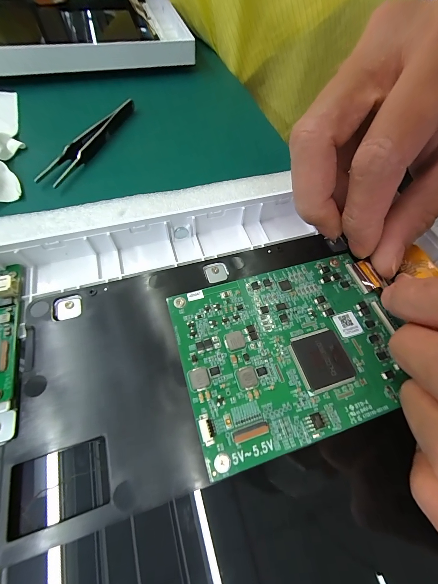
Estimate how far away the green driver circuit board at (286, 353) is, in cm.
10.4
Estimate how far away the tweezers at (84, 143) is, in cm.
19.1
